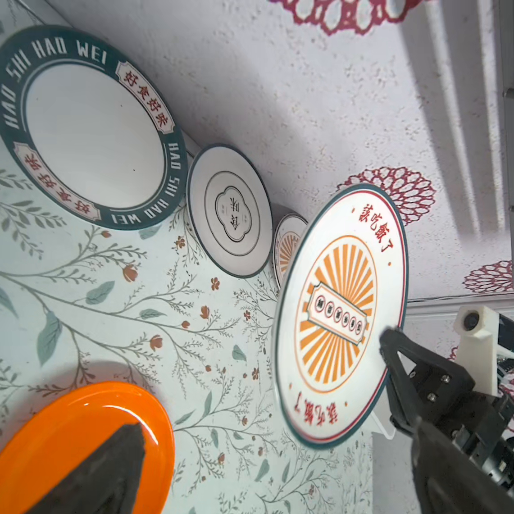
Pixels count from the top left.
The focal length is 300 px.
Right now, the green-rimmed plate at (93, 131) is 13 inches from the gripper tips.
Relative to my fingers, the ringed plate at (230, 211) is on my left.
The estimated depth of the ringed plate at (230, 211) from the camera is 17 inches.
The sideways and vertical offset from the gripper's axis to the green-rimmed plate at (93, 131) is 7 inches to the left and 3 inches up.
